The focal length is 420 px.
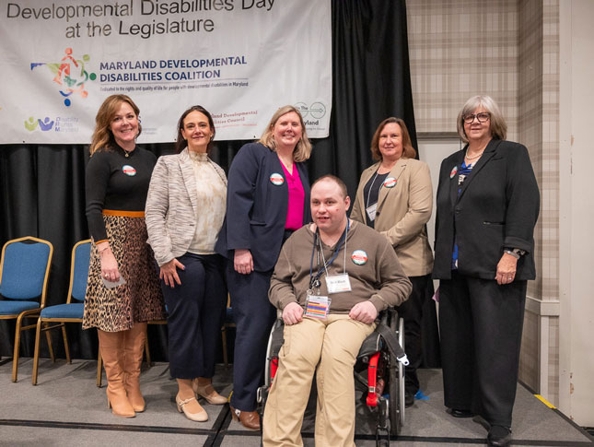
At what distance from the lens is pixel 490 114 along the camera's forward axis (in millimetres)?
1987

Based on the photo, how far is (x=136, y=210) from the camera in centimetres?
223

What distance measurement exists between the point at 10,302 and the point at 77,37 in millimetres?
1995

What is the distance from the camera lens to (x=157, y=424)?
6.97 feet

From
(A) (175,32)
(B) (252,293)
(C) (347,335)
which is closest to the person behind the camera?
(C) (347,335)

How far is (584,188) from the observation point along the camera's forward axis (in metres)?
2.78

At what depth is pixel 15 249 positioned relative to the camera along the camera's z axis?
3.20m

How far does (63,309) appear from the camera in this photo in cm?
280

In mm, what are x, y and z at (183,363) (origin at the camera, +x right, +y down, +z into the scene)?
(-575, 711, 2154)

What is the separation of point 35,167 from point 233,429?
261 cm

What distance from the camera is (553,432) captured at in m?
2.05

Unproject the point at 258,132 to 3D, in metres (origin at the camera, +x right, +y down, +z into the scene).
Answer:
(-0.28, -0.66, 3.08)

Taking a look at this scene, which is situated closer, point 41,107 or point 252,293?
point 252,293

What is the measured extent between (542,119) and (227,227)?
220 cm

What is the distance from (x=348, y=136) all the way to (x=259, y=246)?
4.61 ft

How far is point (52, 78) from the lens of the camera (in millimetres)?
3195

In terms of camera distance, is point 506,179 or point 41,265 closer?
point 506,179

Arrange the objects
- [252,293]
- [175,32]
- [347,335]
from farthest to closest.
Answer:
[175,32]
[252,293]
[347,335]

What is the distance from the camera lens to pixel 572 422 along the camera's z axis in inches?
84.3

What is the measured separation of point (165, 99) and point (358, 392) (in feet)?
7.93

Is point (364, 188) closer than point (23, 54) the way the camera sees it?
Yes

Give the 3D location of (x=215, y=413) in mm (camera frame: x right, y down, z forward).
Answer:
(-429, 1003, 2244)

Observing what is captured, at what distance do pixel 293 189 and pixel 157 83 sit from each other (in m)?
1.67
